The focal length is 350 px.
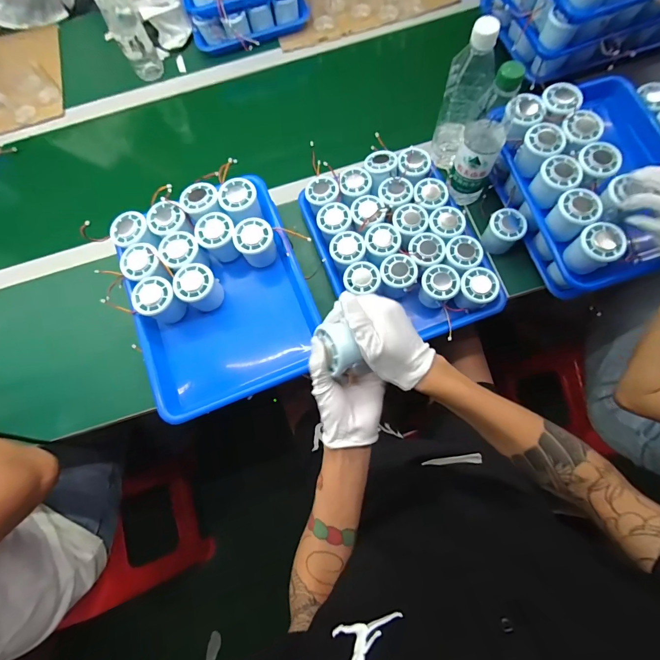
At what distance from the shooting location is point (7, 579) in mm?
554

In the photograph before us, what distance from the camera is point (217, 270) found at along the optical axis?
56.8cm

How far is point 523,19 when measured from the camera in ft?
2.00

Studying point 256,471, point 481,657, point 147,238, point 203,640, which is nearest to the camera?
point 481,657

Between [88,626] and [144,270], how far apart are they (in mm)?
1235

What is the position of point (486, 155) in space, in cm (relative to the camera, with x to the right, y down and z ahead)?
(23.5, -26.2, 52.6)

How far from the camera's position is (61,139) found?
1040 mm

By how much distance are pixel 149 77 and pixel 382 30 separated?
1.708 ft

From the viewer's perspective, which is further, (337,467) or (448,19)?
(448,19)

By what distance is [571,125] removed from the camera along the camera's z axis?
1.696ft

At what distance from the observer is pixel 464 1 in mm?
751

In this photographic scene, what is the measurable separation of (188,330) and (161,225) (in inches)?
6.28

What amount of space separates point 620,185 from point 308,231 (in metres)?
0.46

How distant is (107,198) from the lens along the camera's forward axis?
1.21 meters

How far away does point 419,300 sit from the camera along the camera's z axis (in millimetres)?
598

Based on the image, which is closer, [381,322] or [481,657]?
[481,657]

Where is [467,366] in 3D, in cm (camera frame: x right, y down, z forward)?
(27.2, 7.2, 69.1)

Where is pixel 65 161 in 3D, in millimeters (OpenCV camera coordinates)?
(-807, -514, 1081)

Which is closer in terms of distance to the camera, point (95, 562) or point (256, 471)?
point (95, 562)

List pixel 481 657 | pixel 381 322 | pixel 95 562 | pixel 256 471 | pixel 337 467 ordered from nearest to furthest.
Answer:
1. pixel 481 657
2. pixel 381 322
3. pixel 337 467
4. pixel 95 562
5. pixel 256 471

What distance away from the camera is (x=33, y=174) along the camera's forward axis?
3.442 feet

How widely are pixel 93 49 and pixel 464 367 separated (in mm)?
1084
